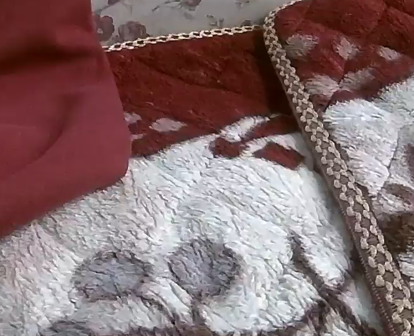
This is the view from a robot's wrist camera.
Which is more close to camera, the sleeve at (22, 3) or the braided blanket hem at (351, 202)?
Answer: the braided blanket hem
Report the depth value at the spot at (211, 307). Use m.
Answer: 0.114m
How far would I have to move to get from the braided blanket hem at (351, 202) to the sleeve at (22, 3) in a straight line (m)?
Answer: 0.227m
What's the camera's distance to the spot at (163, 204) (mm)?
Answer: 151mm
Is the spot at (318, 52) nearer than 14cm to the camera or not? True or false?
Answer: false
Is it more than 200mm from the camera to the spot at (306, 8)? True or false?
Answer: true
